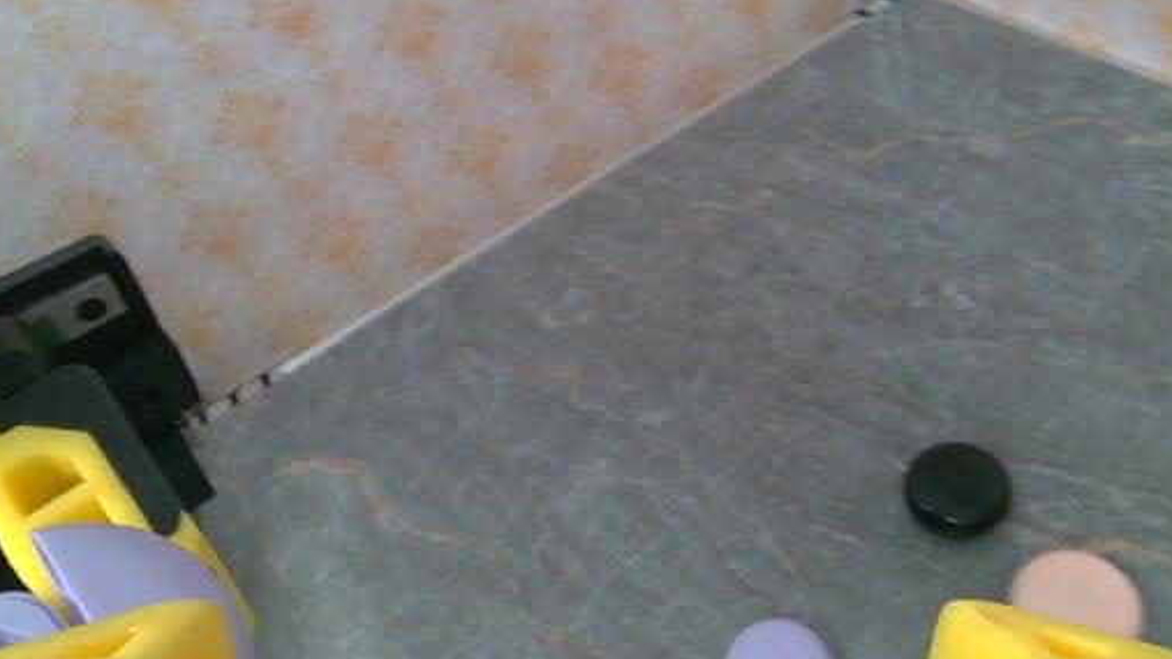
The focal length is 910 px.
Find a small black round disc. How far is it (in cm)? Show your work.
Position in the image: (955, 484)
Edges: (905, 490), (1011, 490)
Size in pixels = 1011 - 905 = 106 px
Physical size ~ 4.7 cm
Depth = focal length * physical size / size in pixels = 910 * 4.7 / 106 = 40.3 cm
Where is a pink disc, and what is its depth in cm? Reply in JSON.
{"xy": [1069, 586], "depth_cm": 37.9}
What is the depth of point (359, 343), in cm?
70.9
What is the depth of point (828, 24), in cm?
85.9
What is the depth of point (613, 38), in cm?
77.8
